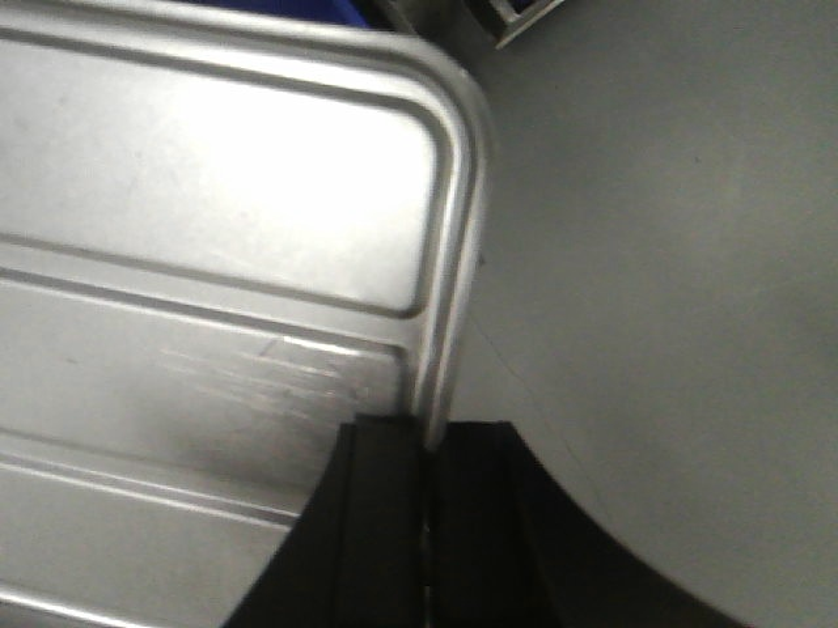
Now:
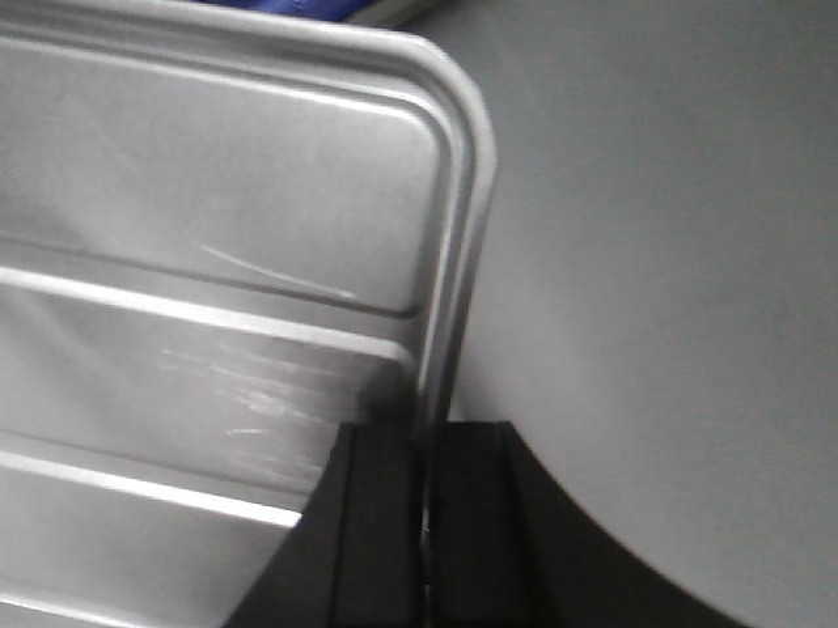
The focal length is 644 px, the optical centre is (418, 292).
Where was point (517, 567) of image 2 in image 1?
[518, 569]
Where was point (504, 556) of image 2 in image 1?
[505, 559]
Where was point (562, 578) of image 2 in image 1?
on the gripper
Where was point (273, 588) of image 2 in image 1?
on the gripper
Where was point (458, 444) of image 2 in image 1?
on the gripper
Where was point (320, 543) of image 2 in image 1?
on the gripper
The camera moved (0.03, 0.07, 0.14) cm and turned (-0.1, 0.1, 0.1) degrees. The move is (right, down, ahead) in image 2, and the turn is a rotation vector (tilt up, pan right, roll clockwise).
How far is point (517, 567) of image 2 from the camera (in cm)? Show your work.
Match in image 1: (518, 569)
Lens distortion: small
With the camera's turn undone = (518, 569) rotated by (0.1, -0.1, -0.1) degrees = (517, 567)
Parallax in x = 517 - 517 = 0 px, too small to triangulate
Depth ≈ 7.9 cm
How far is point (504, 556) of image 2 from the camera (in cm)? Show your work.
Match in image 1: (505, 559)
Lens distortion: small
With the camera's turn undone = (505, 559) rotated by (0.1, -0.1, -0.1) degrees = (504, 557)
Parallax in y = 557 - 556 = 1 px, too small to triangulate
Depth ≈ 8.1 cm
